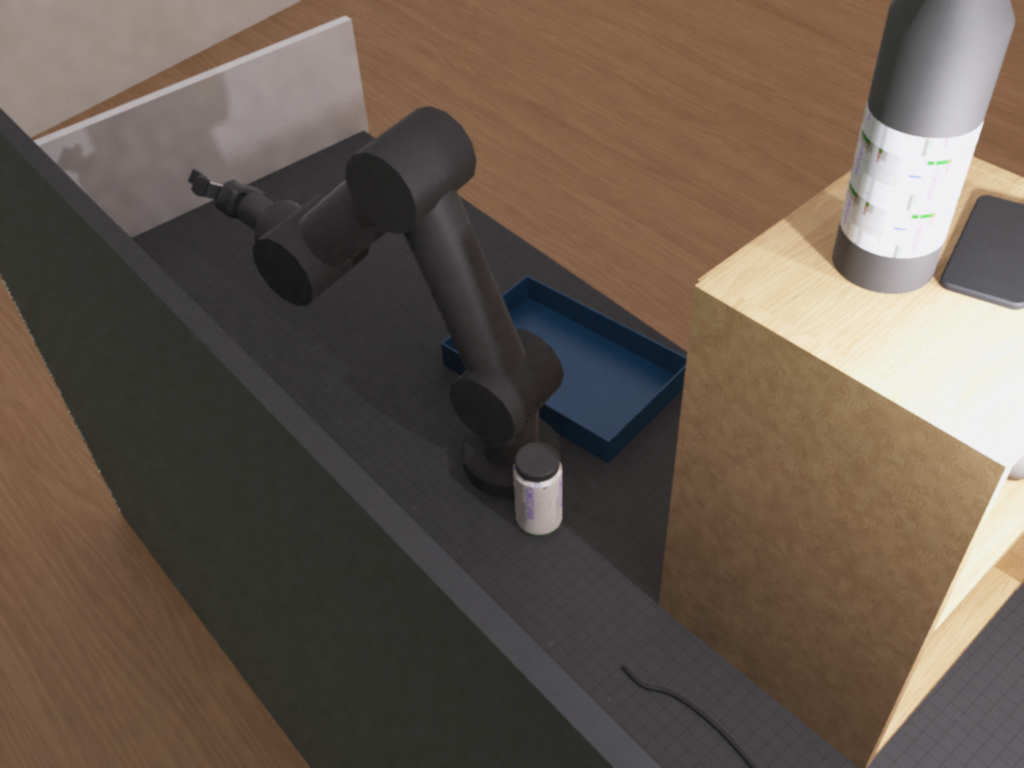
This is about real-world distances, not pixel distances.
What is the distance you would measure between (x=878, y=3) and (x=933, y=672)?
3.119 m

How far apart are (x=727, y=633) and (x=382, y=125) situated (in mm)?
2421

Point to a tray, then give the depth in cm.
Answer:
[595, 367], 157.4 cm

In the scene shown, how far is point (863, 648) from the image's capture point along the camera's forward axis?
1010 mm

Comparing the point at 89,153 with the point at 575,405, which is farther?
the point at 89,153

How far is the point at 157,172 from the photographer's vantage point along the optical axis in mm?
1817

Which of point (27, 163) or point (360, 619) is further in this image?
point (27, 163)

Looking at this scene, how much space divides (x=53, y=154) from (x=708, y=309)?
122.5 cm

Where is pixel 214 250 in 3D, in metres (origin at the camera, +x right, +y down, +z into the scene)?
(-0.520, -0.234, 1.817)

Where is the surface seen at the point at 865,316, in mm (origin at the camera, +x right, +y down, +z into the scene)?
(299, -57, 879)

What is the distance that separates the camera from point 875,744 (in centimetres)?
108.3

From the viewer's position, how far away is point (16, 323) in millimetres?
2658

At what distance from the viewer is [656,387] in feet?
5.052

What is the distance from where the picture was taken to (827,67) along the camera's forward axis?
3.392m

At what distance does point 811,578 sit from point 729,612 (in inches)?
6.76

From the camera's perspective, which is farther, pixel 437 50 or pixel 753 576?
pixel 437 50

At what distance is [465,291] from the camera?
1.228m

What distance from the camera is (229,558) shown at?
4.345 feet
